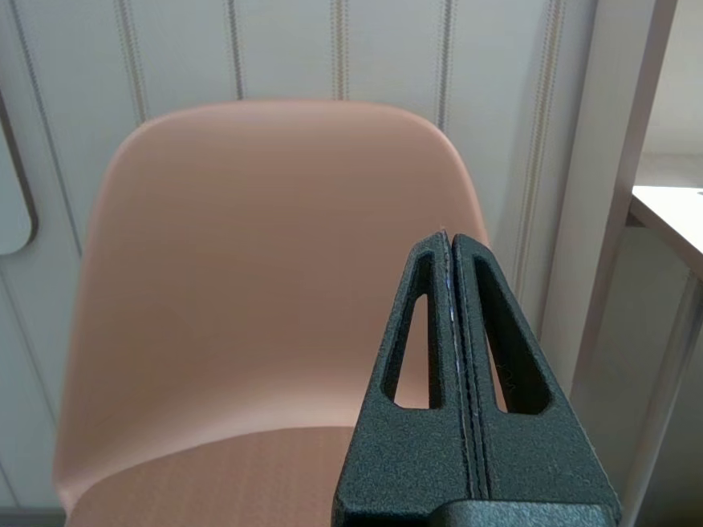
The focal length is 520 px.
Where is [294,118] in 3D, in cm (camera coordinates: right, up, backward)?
(-5.6, 14.7, -53.6)

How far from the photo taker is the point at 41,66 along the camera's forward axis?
0.576 meters

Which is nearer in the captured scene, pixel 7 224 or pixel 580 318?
pixel 580 318

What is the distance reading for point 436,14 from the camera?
52.4 centimetres

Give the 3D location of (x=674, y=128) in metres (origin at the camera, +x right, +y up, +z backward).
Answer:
(0.397, 0.166, -0.603)

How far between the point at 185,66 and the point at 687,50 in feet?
1.828

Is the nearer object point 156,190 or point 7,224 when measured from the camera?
point 156,190

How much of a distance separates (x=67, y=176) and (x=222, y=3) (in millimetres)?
267

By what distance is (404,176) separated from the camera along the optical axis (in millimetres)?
534

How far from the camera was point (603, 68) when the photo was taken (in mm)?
465

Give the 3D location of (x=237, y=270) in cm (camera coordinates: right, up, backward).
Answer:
(-11.4, -0.7, -54.9)

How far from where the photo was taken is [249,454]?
1.803 ft

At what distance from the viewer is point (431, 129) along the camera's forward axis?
53.1 cm

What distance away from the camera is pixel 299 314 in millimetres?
568

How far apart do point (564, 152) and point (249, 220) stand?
0.347 m

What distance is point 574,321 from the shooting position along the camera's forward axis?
50.7cm

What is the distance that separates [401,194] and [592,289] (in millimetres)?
208

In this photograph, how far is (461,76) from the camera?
547mm

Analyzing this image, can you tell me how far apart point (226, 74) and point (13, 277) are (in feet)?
1.250

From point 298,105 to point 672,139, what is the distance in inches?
17.78
